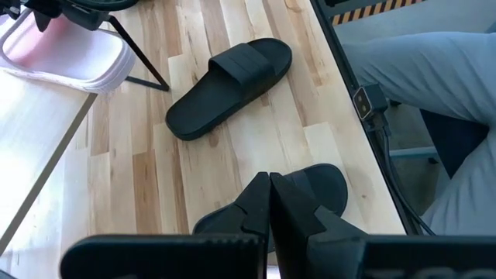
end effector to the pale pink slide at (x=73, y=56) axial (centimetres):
23.6
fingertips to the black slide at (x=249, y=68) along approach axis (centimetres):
33.9
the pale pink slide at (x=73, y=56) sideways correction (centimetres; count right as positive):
-23.5
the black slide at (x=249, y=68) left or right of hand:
left
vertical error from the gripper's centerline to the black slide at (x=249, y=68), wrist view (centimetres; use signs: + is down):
-2.7
